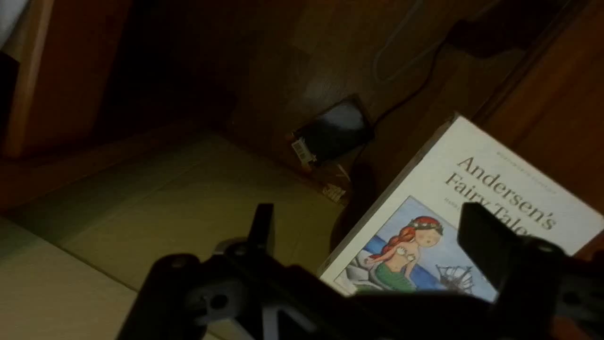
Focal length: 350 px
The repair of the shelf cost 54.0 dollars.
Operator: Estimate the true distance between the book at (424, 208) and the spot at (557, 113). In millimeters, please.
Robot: I get 120 mm.
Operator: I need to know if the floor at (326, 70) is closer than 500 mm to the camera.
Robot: No
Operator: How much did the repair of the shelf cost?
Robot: The repair of the shelf cost 54.0 dollars.
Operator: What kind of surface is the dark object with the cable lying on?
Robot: A brown wooden surface
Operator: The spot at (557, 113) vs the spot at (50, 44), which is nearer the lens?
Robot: Closer: the spot at (557, 113)
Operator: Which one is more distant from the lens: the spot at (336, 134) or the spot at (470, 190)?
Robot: It would be the spot at (336, 134).
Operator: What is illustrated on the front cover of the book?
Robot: The cover shows a red-haired mermaid by the sea.
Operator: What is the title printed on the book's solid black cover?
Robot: The cover is not black but a pale off-white, and the title on it is Andersen's Fairy Tales.
